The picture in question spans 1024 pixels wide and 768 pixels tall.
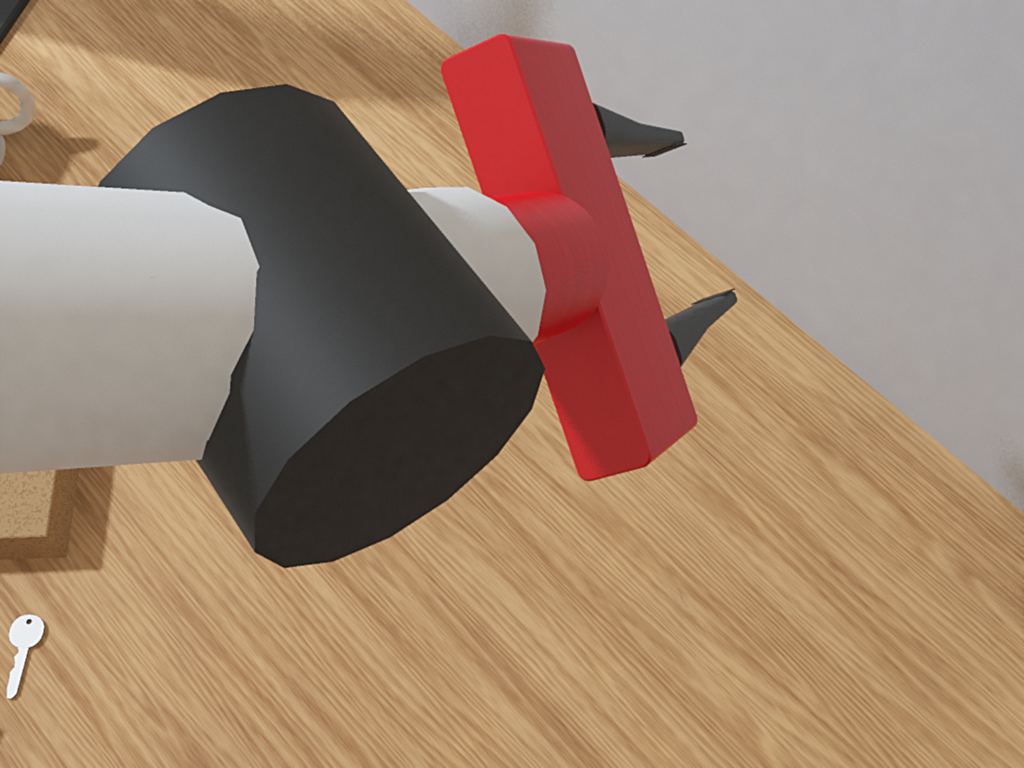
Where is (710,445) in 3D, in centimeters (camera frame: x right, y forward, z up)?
(13.0, 79.0, -4.0)

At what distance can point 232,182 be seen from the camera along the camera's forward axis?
246mm

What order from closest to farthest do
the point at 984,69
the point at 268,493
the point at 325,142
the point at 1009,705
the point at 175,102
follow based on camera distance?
the point at 268,493
the point at 325,142
the point at 984,69
the point at 1009,705
the point at 175,102

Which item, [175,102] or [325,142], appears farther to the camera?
[175,102]

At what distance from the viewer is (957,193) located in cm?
63.2

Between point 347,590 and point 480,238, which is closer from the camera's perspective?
point 480,238

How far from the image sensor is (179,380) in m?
0.23

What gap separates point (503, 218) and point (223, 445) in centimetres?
11.0

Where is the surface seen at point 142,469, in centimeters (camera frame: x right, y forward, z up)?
(-24.0, 78.5, -5.5)

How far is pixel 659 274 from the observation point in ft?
2.80

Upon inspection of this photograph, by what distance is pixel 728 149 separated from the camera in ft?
2.51

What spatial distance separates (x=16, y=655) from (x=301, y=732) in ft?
0.59

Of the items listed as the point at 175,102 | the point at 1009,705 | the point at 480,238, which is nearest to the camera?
the point at 480,238

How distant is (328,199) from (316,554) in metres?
0.08

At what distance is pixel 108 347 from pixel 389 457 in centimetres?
6.2

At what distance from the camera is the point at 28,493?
29.00 inches

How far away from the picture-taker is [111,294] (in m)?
0.22

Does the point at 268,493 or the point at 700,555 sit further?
the point at 700,555

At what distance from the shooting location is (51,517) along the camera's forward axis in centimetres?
73.3

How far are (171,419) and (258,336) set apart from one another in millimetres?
23

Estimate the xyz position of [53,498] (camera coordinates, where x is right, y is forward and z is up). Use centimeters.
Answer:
(-28.0, 73.8, -7.0)

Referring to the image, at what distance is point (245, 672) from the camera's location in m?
0.72

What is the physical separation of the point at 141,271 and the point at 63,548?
1.908 ft
